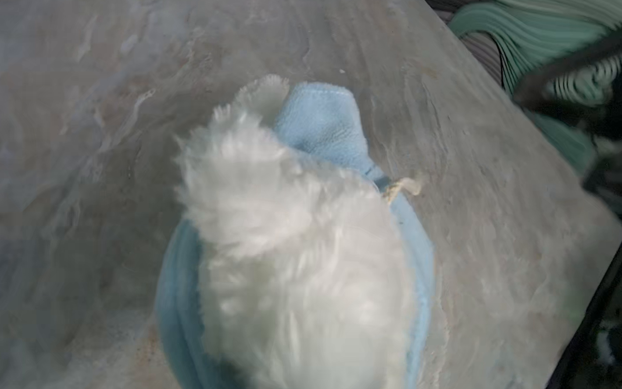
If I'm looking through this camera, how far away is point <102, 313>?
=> 9.6 in
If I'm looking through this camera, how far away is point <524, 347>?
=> 14.0 in
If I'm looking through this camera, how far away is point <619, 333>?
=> 14.3 in
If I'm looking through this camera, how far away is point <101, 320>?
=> 9.5 in
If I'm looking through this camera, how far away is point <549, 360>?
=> 14.1 in
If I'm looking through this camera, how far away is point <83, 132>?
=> 11.7 in
